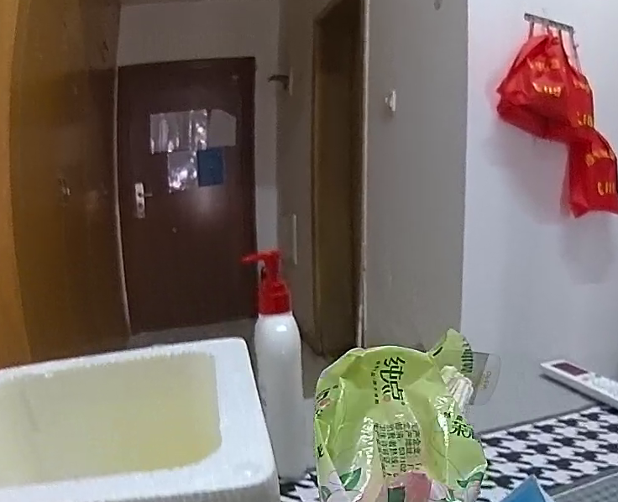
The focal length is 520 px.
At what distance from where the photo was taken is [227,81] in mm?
3847

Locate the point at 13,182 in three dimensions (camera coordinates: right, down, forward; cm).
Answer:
(-83.2, -24.7, 129.5)

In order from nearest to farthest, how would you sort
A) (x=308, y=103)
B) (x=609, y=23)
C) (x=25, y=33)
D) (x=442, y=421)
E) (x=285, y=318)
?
(x=442, y=421) → (x=285, y=318) → (x=25, y=33) → (x=609, y=23) → (x=308, y=103)

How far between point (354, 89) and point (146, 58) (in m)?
2.032

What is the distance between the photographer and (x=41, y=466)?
28.8 cm

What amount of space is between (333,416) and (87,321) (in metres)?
2.396

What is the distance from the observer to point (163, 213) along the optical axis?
12.568 feet

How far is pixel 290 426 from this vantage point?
0.425 m

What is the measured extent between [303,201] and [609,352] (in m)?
2.038

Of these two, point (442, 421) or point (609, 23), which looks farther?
point (609, 23)

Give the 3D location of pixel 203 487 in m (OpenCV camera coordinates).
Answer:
(-0.036, 0.073, 0.152)

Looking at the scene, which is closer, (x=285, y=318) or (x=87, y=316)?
(x=285, y=318)

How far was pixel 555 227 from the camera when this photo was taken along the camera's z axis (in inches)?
61.49

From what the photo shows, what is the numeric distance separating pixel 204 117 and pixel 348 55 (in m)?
1.437

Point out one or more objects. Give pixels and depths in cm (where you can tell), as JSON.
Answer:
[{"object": "green tissue packet", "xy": [395, 478], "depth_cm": 9.6}, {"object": "foam box", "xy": [76, 478]}]

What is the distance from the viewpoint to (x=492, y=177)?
1.485 m

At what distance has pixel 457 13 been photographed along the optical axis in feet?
4.821

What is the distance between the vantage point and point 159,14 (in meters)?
3.659
